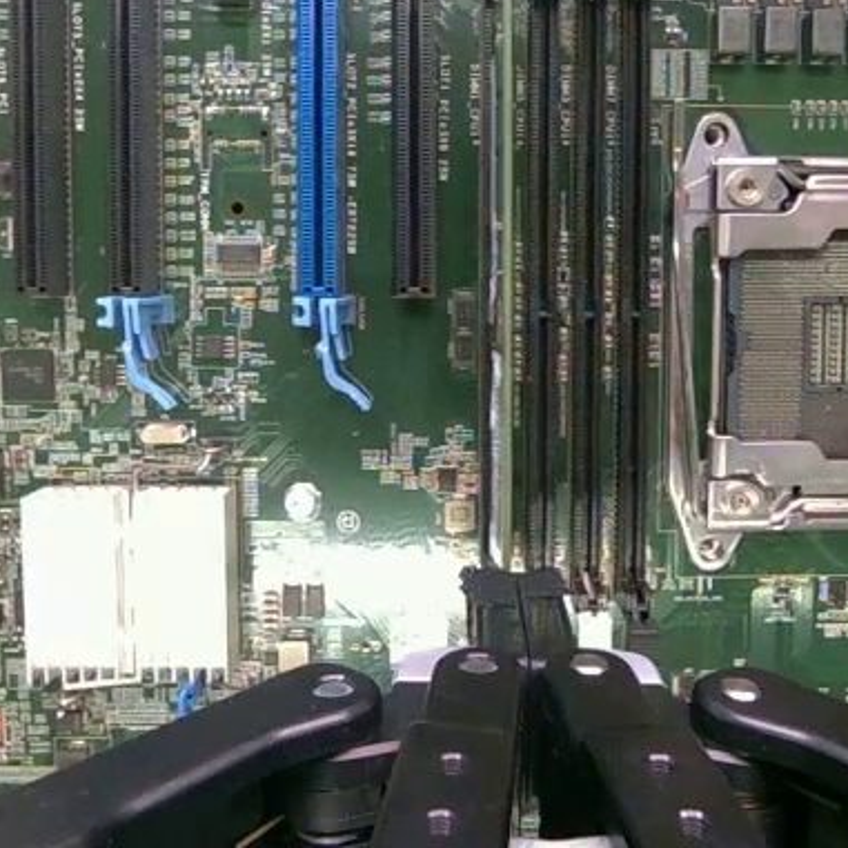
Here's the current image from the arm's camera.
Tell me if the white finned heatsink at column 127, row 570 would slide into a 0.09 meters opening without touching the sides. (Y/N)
Y
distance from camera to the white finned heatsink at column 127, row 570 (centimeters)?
19.0 centimeters
